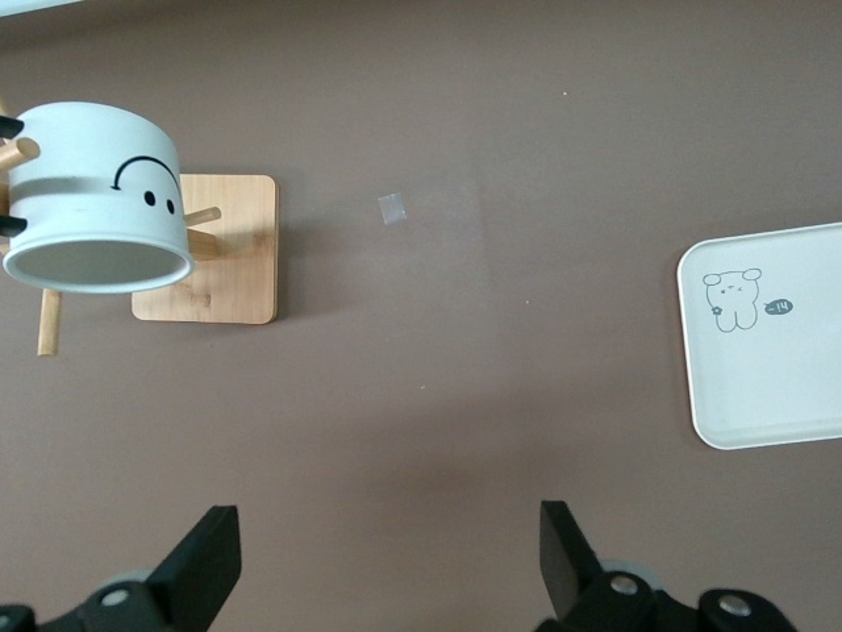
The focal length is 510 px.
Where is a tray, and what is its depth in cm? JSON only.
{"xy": [758, 295], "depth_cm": 52.5}
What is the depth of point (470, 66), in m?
0.53
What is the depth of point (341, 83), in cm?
54.1
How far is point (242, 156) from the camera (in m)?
0.55
